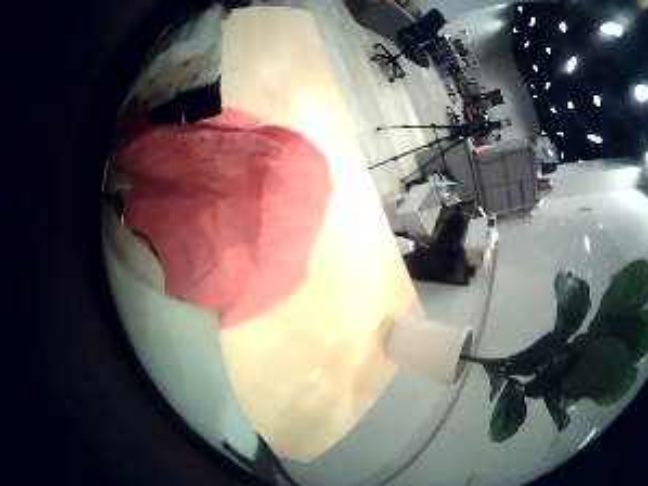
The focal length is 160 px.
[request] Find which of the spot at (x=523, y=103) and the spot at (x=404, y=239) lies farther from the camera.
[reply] spot at (x=523, y=103)
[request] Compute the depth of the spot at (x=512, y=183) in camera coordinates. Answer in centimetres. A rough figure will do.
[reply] 79
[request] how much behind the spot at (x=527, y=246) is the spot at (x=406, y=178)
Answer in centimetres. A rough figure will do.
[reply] 87
